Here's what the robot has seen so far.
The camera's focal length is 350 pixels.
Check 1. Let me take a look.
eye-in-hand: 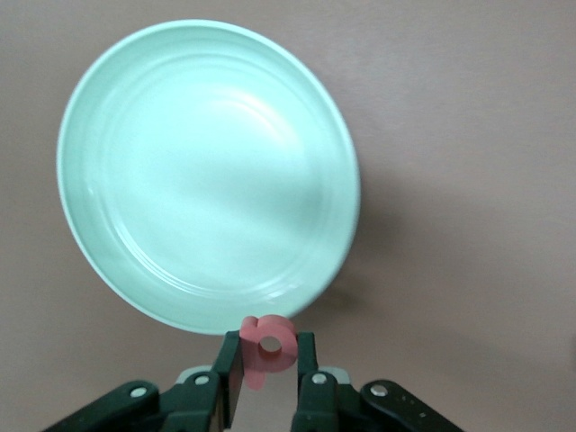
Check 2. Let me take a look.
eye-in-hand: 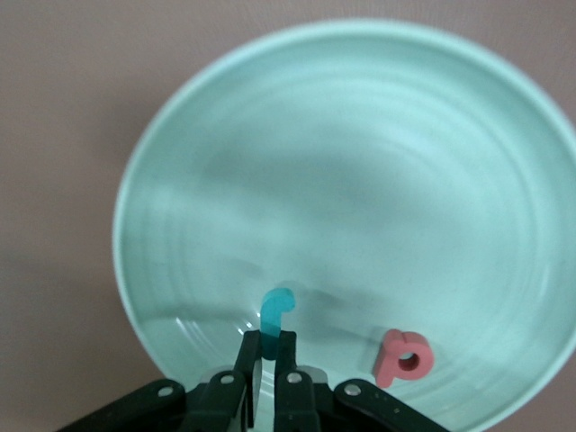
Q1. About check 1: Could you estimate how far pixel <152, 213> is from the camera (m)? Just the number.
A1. 0.250

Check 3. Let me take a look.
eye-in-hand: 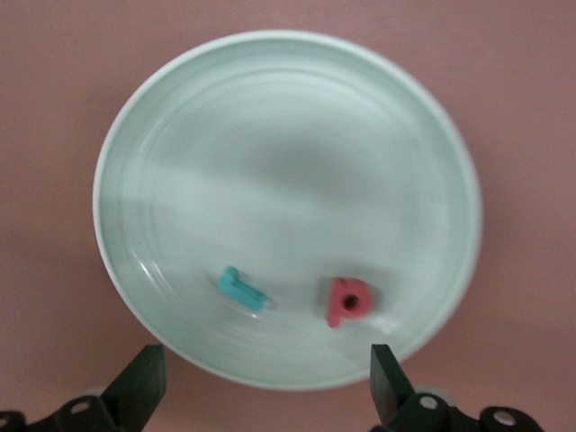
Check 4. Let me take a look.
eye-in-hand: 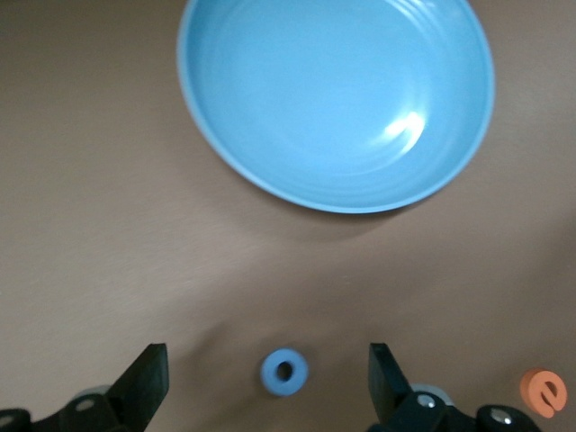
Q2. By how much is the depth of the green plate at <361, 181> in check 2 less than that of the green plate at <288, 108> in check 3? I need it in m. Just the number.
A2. 0.024

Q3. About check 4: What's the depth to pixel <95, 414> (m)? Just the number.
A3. 0.100

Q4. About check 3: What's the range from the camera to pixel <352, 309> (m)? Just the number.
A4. 0.208

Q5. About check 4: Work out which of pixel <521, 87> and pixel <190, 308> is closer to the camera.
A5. pixel <190, 308>

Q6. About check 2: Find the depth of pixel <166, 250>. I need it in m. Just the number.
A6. 0.165

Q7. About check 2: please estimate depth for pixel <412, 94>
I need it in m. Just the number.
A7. 0.135

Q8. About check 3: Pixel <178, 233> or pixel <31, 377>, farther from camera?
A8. pixel <31, 377>

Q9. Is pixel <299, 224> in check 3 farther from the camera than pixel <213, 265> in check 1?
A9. No.

